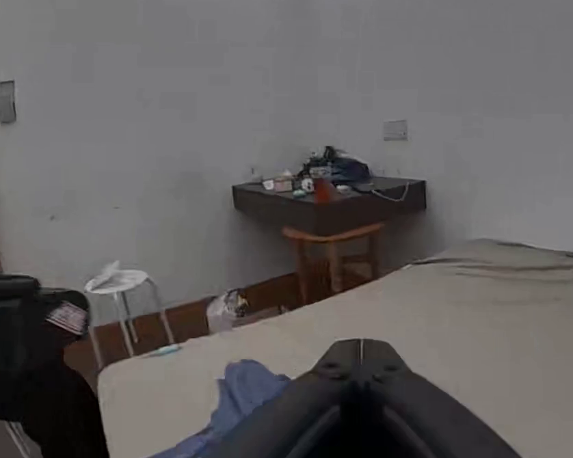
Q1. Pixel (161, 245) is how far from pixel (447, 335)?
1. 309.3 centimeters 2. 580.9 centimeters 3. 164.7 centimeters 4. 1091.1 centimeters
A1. 3

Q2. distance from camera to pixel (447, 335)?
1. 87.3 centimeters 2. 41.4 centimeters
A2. 1

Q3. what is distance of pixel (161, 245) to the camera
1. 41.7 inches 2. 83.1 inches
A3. 2

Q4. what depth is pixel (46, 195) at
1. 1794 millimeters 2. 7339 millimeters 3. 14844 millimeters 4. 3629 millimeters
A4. 1

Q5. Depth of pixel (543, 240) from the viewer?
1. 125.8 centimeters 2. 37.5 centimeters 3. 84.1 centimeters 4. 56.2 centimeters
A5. 1

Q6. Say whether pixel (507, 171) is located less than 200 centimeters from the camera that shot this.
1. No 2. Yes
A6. 2

